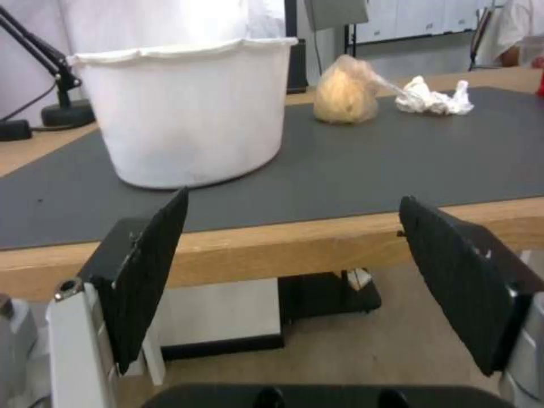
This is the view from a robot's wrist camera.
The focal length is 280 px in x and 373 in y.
> Does the spot at [233, 328] sit beyond the 2400 millimetres mark from the camera?
nope
> What depth does the camera see the spot at [311, 263] at? Answer in mm.
Estimated at 189 millimetres.
> Compute the depth of the spot at [501, 352] in camera coordinates. Answer in mm.
It's roughly 75 millimetres from the lens.
> Using depth, how far is the spot at [311, 263] from the spot at [32, 195]? Answer in mm.
About 273 millimetres apart.
> is the camera less than 800 millimetres away from the spot at [170, 356]
nope
> Quick one: the spot at [32, 195] nearer the lens than the spot at [370, 343]?
yep
